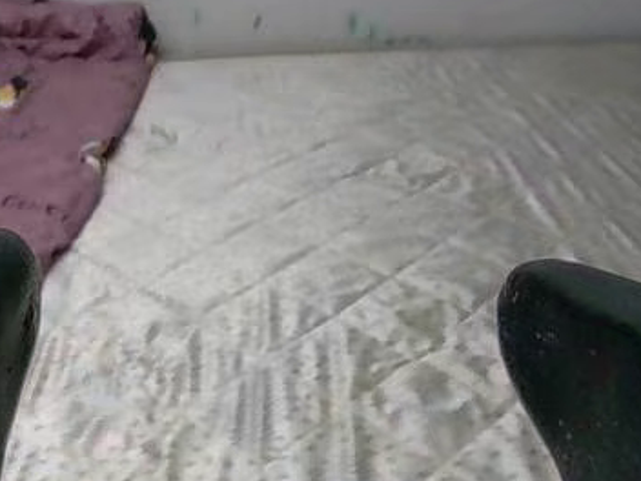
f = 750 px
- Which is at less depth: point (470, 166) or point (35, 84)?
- Point (470, 166)
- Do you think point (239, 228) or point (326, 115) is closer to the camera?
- Point (239, 228)
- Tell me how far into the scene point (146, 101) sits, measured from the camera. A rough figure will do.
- 50 in
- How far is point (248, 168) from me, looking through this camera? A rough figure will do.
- 41 in
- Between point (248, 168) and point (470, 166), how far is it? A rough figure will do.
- 12 in
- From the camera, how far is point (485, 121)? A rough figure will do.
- 47 in
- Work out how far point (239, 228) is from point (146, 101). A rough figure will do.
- 19 in
